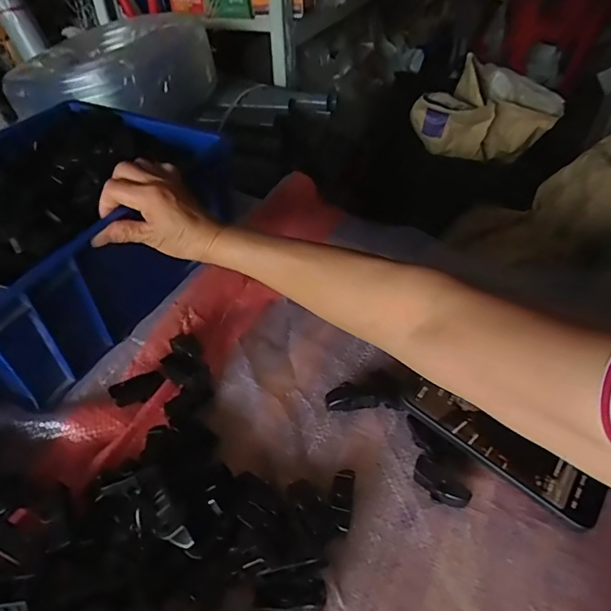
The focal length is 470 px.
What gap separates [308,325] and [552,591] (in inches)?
11.61

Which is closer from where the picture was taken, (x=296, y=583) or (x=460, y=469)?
(x=296, y=583)

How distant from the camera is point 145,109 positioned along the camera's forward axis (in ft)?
2.57

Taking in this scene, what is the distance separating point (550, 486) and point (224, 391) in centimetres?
27.3

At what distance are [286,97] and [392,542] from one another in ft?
2.58

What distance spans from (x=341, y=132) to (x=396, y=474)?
1027mm

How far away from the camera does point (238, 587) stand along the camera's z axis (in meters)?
0.32

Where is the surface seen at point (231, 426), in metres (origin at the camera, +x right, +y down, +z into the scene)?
(-0.063, 0.103, 0.403)

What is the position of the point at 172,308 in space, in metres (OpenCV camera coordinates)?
(-0.135, 0.003, 0.479)

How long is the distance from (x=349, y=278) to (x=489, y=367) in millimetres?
130

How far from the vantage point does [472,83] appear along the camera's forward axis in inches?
44.45

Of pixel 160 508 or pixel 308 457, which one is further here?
pixel 308 457

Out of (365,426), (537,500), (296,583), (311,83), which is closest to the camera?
(296,583)

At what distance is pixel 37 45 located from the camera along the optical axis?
61.90 inches

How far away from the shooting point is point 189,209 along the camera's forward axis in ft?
1.41

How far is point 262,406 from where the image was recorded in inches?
16.63

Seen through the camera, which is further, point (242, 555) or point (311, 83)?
point (311, 83)

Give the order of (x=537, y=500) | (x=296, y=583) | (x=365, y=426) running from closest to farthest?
(x=296, y=583) < (x=537, y=500) < (x=365, y=426)

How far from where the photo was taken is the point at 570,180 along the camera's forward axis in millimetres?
861

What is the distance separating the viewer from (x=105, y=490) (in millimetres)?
349

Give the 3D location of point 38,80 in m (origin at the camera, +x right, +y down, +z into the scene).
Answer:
(-0.446, -0.375, 0.791)

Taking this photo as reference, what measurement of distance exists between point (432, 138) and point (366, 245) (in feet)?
2.11

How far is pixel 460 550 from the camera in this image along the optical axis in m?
0.34
